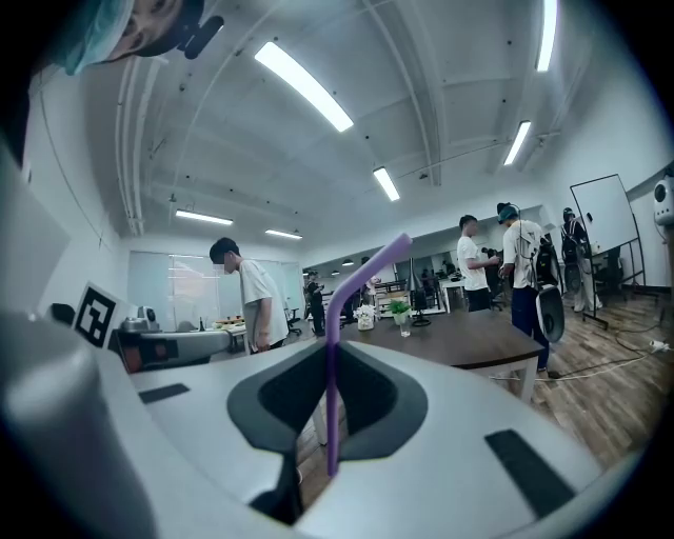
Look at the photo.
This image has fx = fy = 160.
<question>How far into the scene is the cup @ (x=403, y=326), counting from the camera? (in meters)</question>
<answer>Approximately 0.92 meters</answer>
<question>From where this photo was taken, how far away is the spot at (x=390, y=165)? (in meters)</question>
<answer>Approximately 3.15 meters</answer>
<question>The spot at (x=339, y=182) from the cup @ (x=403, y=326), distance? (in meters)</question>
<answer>Approximately 3.74 meters</answer>
